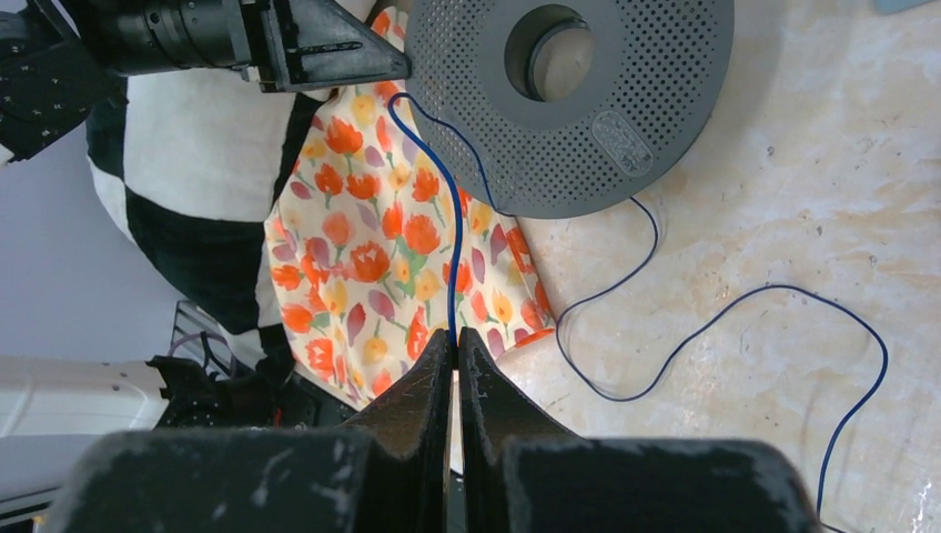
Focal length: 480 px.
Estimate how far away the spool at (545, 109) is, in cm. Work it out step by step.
True span ≈ 18.7 cm
Opposite edges: (426, 109), (711, 109)
Span in pixels = 711 - 426 = 285 px
Distance = focal length · true span / span in pixels = 480 · 18.7 / 285 = 31.5 cm
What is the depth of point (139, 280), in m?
0.738
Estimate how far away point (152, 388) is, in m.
0.462
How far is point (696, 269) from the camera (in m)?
0.319
